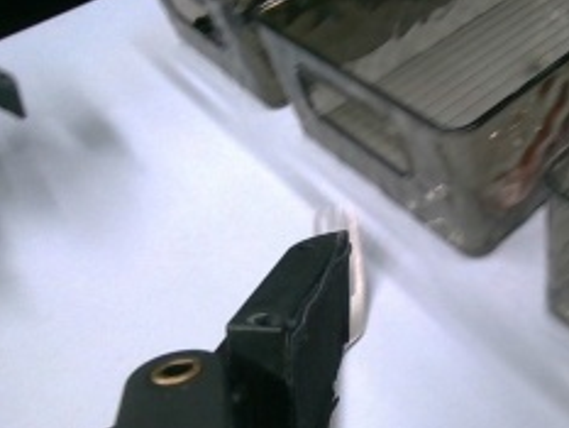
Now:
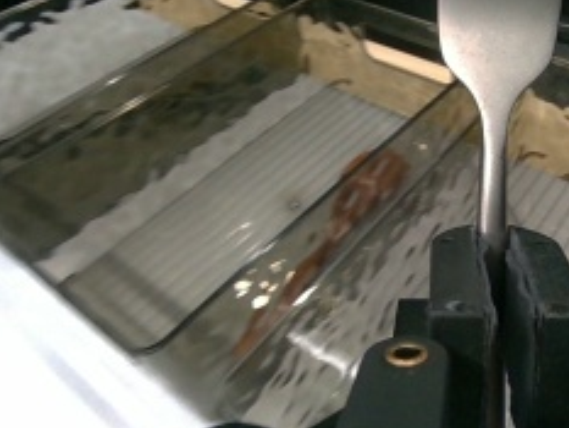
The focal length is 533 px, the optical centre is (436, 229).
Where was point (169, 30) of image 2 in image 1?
out of view
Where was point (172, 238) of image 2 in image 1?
[411, 90]
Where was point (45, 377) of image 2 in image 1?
[301, 197]
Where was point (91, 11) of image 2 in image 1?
out of view
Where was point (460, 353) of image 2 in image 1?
on the gripper
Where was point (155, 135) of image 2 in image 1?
out of view
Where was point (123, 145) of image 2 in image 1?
out of view
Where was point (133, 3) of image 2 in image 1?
out of view
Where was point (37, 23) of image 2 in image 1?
out of view
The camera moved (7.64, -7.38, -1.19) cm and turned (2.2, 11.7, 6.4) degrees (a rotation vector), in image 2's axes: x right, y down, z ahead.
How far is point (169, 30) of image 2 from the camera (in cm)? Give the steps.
Match in image 1: out of view, so can't triangulate
Estimated depth ≈ 49.5 cm
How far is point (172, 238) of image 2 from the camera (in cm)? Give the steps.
Match in image 1: (411, 90)
Lens distortion: small
Corrected for the turn = (411, 90) rotated by (-2.2, -11.7, -6.4) degrees = (285, 117)
Parallax in y = 117 - 238 = -121 px
Pixels from centre = 117 - 229 = -112 px
Depth = (focal length · move down - pixels from centre · move ahead) / parallax = (533 · (-7.38) - (-112) · (-1.19)) / (-121) = (-3933.54 - 133.28) / (-121) = -4066.82 / (-121) = 33.6 cm
